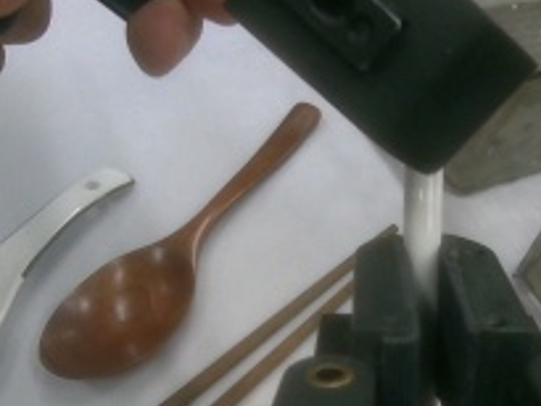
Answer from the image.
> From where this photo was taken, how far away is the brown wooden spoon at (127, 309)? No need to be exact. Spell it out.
twenty-two centimetres
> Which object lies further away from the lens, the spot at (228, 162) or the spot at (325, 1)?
the spot at (228, 162)
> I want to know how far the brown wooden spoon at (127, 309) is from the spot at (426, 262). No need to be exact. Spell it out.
sixteen centimetres
